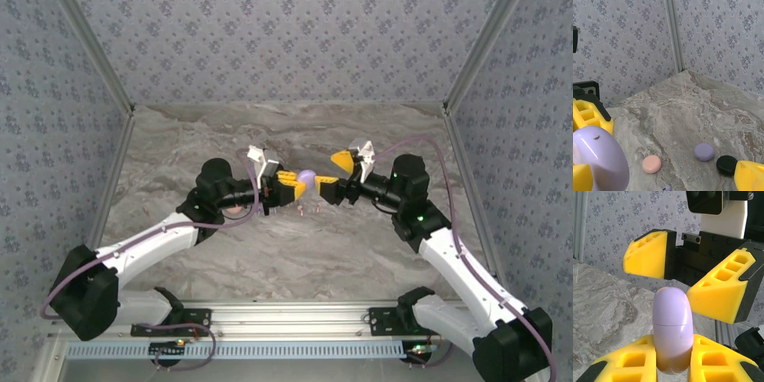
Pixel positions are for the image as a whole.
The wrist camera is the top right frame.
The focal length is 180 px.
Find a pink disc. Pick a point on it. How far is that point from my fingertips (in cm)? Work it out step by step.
Where the fingertips would meet: at (663, 171), depth ≈ 9.3 cm
Pink disc: at (651, 163), depth ≈ 44.2 cm
Ahead = object depth - fingertip depth = 44.2 - 9.3 = 34.9 cm
Right of the fingertips ≈ -2.5 cm
Down from the fingertips ≈ 11.4 cm
Distance = √(ahead² + right² + down²) = √(34.9² + (-2.5)² + 11.4²) = 36.8 cm
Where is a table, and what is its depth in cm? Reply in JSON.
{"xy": [707, 112], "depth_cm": 59.5}
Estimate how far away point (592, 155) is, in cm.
9.5
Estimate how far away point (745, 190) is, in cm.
8.4
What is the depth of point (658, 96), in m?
0.746
